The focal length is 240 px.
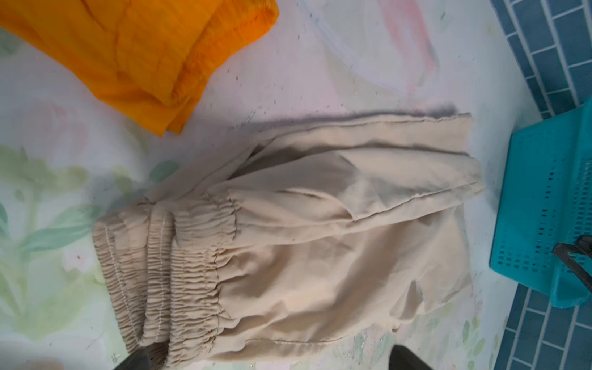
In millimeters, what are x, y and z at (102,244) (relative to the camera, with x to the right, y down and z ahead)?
(-142, 40, 160)

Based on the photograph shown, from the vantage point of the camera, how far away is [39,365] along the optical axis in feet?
0.493

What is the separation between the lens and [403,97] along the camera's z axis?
0.384 meters

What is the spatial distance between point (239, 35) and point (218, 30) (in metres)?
0.027

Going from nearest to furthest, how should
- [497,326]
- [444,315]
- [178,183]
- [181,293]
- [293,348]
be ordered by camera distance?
[181,293] → [178,183] → [293,348] → [444,315] → [497,326]

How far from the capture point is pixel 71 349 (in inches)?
6.37

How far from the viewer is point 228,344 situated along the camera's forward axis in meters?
0.194

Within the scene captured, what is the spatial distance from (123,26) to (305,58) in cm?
17.9

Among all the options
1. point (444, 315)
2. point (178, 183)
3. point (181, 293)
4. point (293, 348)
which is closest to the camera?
point (181, 293)

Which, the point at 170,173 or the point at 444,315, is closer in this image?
the point at 170,173

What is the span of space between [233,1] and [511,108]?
64.0 cm

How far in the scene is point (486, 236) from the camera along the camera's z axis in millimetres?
577

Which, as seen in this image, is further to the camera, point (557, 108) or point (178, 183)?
point (557, 108)

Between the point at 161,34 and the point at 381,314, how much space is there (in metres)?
0.334

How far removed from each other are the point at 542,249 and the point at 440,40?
0.412 meters

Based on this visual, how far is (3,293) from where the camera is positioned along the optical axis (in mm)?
142

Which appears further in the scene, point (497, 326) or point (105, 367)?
point (497, 326)

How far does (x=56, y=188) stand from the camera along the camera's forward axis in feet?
0.526

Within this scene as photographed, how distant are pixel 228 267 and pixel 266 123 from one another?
14.1 centimetres

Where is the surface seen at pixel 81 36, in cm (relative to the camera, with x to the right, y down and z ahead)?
(-13.0, -8.4, 14.4)

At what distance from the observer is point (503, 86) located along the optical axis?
0.567m

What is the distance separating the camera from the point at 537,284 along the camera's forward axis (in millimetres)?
502

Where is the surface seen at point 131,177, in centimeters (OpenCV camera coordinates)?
(-13.6, -0.5, 18.8)
